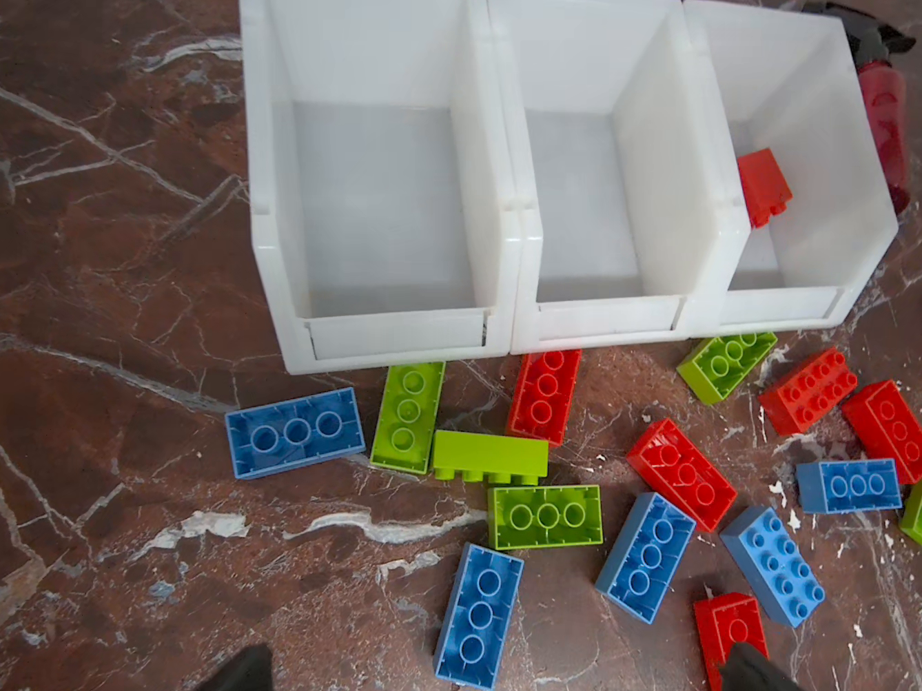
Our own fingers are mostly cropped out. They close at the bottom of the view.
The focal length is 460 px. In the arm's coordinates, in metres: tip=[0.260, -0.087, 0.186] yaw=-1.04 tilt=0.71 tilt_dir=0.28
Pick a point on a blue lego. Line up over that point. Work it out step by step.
Blue lego: at (781, 580)
Spot straight below the gripper: (426, 574)
Offset right in the picture ≈ 0.220 m
Offset up in the picture ≈ -0.007 m
Picture right, in the arm's axes = (cos(yaw), sin(yaw)) = (cos(-1.04), sin(-1.04)) = (0.506, -0.862)
Picture up, in the arm's axes = (-sin(yaw), cos(yaw)) = (0.862, 0.506)
Move = offset right × picture right + offset up × picture up = 0.220 × (0.506, -0.862) + (-0.007) × (0.862, 0.506) = (0.105, -0.193) m
Goal = tip + move = (0.260, -0.087) + (0.105, -0.193) = (0.365, -0.280) m
Distance to move = √(0.105² + (-0.193)²) = 0.220 m
Lined up before the move (within 0.02 m)? 0.220 ≥ 0.02, so no
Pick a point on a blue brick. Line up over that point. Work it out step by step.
Blue brick: at (639, 569)
Spot straight below the gripper: (426, 574)
Offset right in the picture ≈ 0.122 m
Offset up in the picture ≈ 0.003 m
Picture right, in the arm's axes = (cos(yaw), sin(yaw)) = (cos(-1.04), sin(-1.04)) = (0.506, -0.862)
Picture up, in the arm's axes = (-sin(yaw), cos(yaw)) = (0.862, 0.506)
Move = offset right × picture right + offset up × picture up = 0.122 × (0.506, -0.862) + 0.003 × (0.862, 0.506) = (0.064, -0.104) m
Goal = tip + move = (0.260, -0.087) + (0.064, -0.104) = (0.324, -0.191) m
Distance to move = √(0.064² + (-0.104)²) = 0.122 m
Lined up before the move (within 0.02 m)? 0.122 ≥ 0.02, so no
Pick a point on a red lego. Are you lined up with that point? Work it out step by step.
Red lego: at (878, 411)
Spot straight below the gripper: (426, 574)
Offset right in the picture ≈ 0.316 m
Offset up in the picture ≈ 0.098 m
Picture right, in the arm's axes = (cos(yaw), sin(yaw)) = (cos(-1.04), sin(-1.04)) = (0.506, -0.862)
Picture up, in the arm's axes = (-sin(yaw), cos(yaw)) = (0.862, 0.506)
Move = offset right × picture right + offset up × picture up = 0.316 × (0.506, -0.862) + 0.098 × (0.862, 0.506) = (0.244, -0.223) m
Goal = tip + move = (0.260, -0.087) + (0.244, -0.223) = (0.504, -0.310) m
Distance to move = √(0.244² + (-0.223)²) = 0.331 m
Lined up (within 0.02 m)? 0.331 ≥ 0.02, so no
